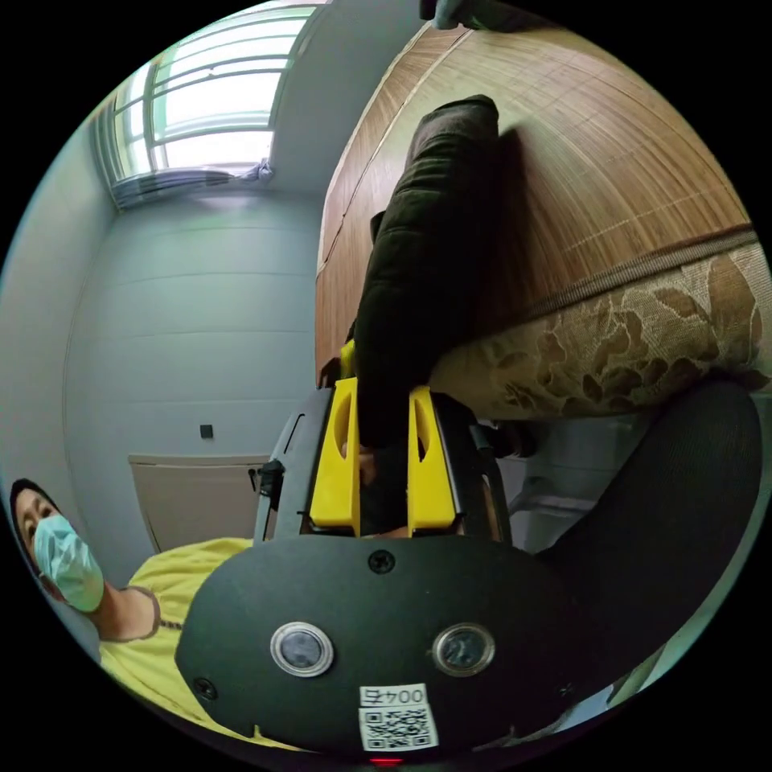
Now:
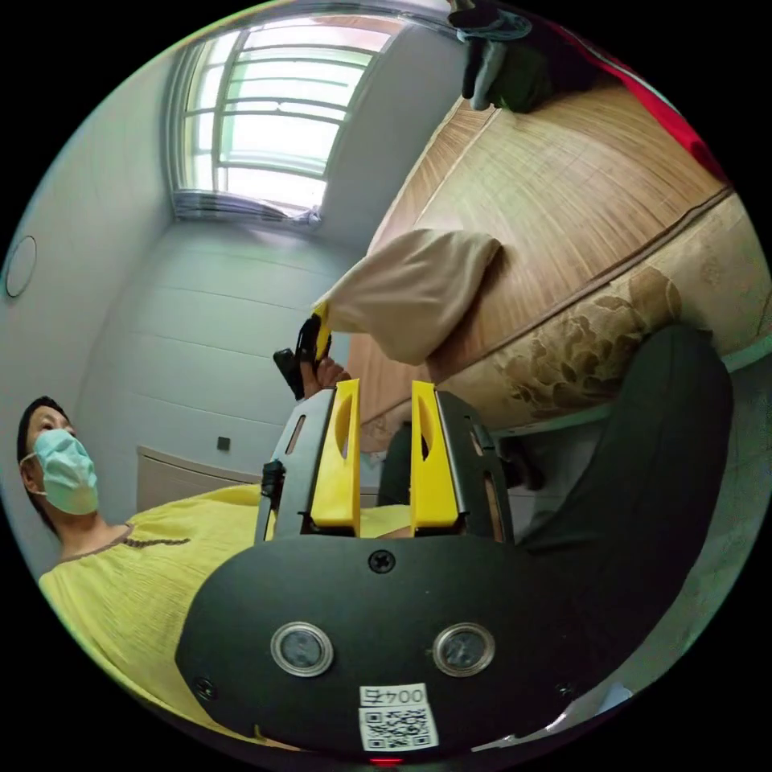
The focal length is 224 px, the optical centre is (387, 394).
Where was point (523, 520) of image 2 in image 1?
[514, 490]
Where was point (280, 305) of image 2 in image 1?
[239, 272]
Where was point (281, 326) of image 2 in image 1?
[244, 294]
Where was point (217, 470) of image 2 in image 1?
[206, 460]
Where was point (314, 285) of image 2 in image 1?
[273, 242]
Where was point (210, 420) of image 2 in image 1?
[190, 411]
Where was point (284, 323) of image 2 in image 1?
[247, 290]
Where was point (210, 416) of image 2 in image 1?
[189, 407]
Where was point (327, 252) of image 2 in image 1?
[284, 204]
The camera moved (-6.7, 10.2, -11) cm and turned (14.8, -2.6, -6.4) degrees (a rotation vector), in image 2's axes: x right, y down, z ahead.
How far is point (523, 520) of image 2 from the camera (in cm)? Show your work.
In image 1: (514, 490)
Lens distortion: too large to triangulate
Depth by eye: about 70.2 cm
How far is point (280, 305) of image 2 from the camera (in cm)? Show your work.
In image 1: (239, 272)
Lens distortion: too large to triangulate
Depth by eye: about 189.6 cm
